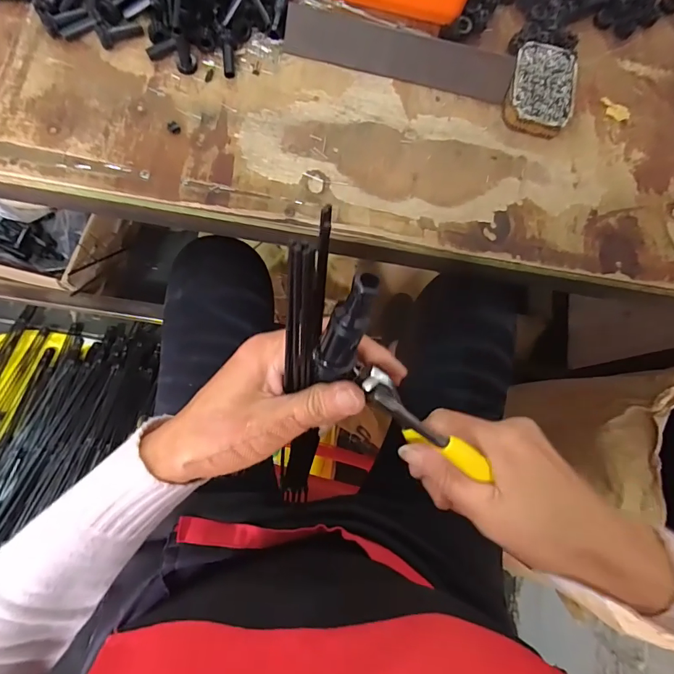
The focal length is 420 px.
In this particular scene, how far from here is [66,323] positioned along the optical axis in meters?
1.027

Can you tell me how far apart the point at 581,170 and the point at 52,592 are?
537 millimetres

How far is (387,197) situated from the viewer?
1.272 feet

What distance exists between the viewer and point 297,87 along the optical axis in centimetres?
39.7

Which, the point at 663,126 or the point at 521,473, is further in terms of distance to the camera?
the point at 663,126

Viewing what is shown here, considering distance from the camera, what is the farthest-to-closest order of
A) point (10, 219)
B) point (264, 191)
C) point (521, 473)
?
point (10, 219), point (264, 191), point (521, 473)

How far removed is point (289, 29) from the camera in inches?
15.49

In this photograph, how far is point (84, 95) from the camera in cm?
37.1

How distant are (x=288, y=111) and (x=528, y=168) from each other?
234 millimetres

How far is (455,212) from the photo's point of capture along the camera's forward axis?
390mm

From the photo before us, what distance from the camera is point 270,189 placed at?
375 millimetres

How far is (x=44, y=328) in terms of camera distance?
1.003 m

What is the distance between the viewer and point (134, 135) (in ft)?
1.209

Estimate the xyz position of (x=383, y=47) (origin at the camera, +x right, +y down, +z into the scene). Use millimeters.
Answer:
(44, -276, 404)

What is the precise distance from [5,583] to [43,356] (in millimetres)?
893

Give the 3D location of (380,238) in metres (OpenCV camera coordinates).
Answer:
(0.039, -0.088, 0.380)

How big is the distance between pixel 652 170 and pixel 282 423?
445 mm

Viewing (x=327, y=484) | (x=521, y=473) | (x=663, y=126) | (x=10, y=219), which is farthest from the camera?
(x=10, y=219)

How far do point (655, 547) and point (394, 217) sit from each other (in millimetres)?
297

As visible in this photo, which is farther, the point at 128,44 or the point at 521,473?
the point at 128,44

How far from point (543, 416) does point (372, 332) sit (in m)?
0.408

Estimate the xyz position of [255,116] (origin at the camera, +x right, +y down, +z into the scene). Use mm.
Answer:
(-74, -200, 387)

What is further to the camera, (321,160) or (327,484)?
(327,484)
